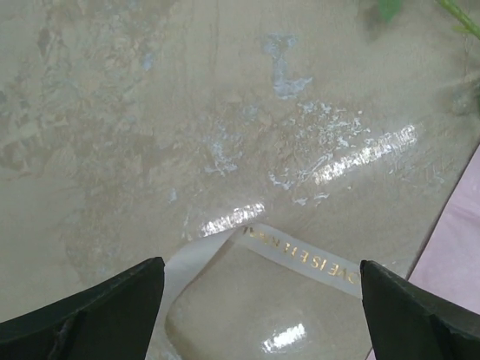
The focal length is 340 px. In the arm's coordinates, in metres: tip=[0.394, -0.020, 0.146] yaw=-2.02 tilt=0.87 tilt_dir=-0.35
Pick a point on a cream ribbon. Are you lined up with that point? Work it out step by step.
Cream ribbon: at (332, 271)
Spot straight below the gripper: (286, 243)
Error right in the picture ≈ 0.039 m
Error up in the picture ≈ -0.022 m
Picture right, in the arm's axes = (cos(yaw), sin(yaw)) = (cos(-2.02), sin(-2.02)) = (-0.434, -0.901)
Picture up, in the arm's axes = (-sin(yaw), cos(yaw)) = (0.901, -0.434)
Move = error right · picture right + error up · picture up = 0.039 · (-0.434, -0.901) + (-0.022) · (0.901, -0.434) = (-0.037, -0.026) m
New position = tip + move = (0.394, -0.020) + (-0.037, -0.026) = (0.357, -0.046) m
Distance to move = √((-0.037)² + (-0.026)²) = 0.045 m
Lined up (within 0.02 m)? 0.045 ≥ 0.02, so no
